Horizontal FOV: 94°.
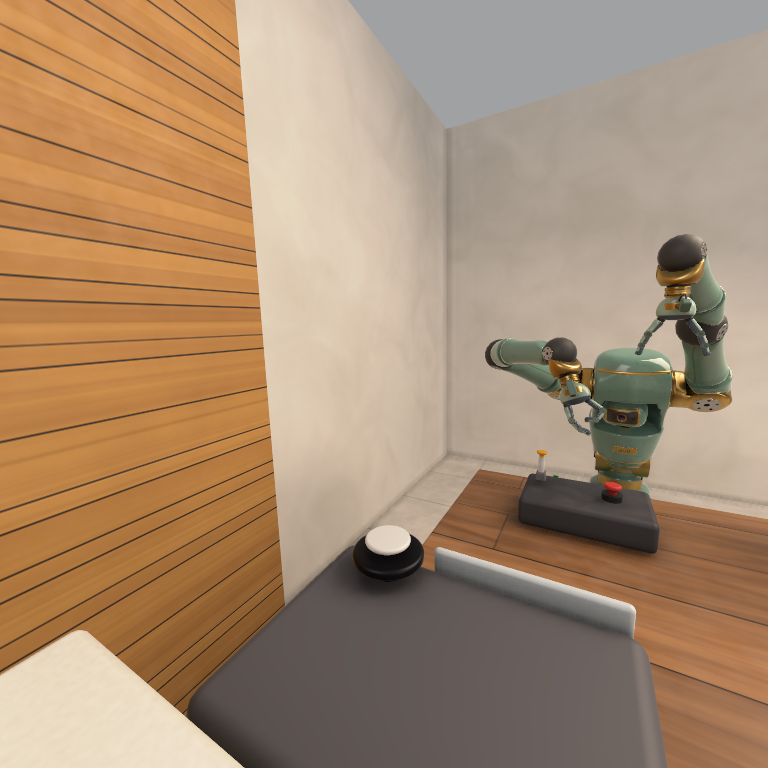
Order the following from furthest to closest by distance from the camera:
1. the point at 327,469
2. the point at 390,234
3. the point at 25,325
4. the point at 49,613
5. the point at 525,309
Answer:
the point at 525,309, the point at 390,234, the point at 327,469, the point at 49,613, the point at 25,325

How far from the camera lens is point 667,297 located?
653 millimetres

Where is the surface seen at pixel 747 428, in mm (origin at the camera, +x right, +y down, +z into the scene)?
(2176, 266, 2144)

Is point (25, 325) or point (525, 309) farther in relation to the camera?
point (525, 309)

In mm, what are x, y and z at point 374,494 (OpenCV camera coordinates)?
(-55, 645, 2090)

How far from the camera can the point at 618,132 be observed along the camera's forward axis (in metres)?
2.228

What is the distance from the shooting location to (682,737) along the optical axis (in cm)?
33.5

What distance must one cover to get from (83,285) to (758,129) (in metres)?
3.120

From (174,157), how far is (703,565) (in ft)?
4.299

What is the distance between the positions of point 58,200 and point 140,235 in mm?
140

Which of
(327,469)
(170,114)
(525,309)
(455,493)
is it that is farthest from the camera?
(525,309)

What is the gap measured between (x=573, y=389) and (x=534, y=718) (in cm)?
58.5

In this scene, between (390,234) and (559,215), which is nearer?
(390,234)

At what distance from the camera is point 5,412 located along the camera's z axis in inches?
24.19

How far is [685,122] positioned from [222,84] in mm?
2556

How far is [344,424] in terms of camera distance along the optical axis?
1.790m

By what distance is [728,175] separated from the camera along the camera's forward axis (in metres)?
2.019

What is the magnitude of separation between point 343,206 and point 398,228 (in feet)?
1.841

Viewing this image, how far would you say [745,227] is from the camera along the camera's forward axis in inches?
79.41

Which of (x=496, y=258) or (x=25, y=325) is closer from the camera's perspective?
(x=25, y=325)

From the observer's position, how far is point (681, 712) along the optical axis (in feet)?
1.169

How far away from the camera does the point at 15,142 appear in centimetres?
60.7

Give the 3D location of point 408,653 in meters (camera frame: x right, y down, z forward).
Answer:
(0.020, 0.215, 0.285)
